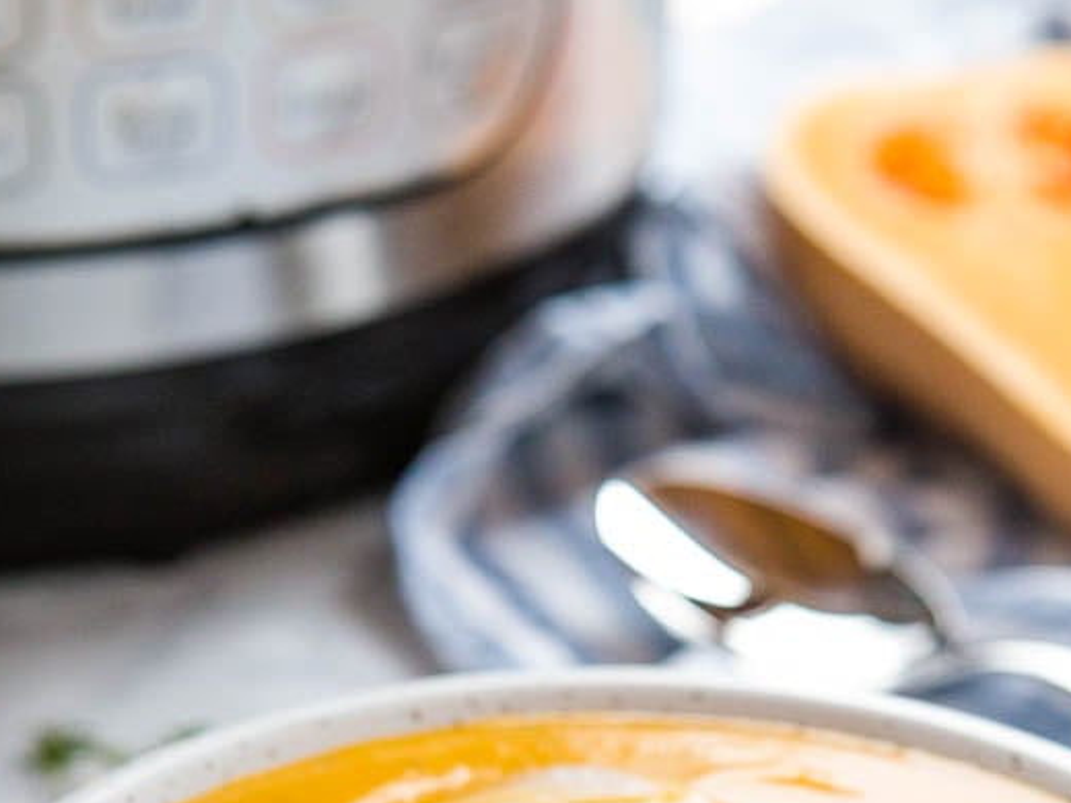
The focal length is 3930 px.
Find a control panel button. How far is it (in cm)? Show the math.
Pixel: (151, 122)
Opposite edges: (85, 136), (219, 108)
Span in the image = sqrt((219 - 85)**2 + (136 - 108)**2) = 137 px
Physical span ~ 2.3 cm
Distance from the camera = focal length * physical span / span in the image = 3930 * 2.3 / 137 = 66.0 cm
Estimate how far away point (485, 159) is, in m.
0.706
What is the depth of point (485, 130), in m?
0.703
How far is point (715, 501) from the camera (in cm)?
69.8
